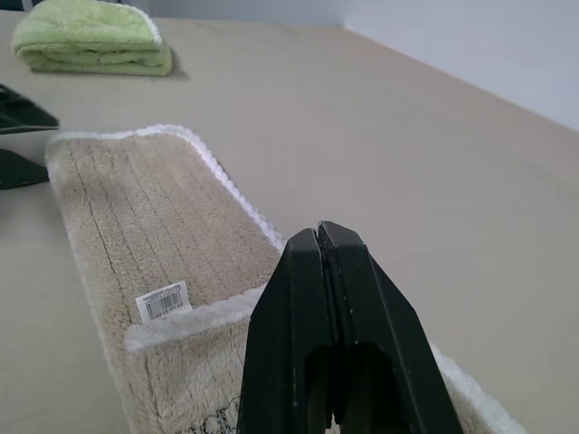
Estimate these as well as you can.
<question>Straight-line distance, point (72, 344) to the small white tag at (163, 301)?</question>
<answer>4.2 cm.</answer>
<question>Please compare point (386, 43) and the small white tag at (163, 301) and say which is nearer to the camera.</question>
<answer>The small white tag at (163, 301).</answer>
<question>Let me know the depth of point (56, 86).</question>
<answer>37.7 cm.</answer>
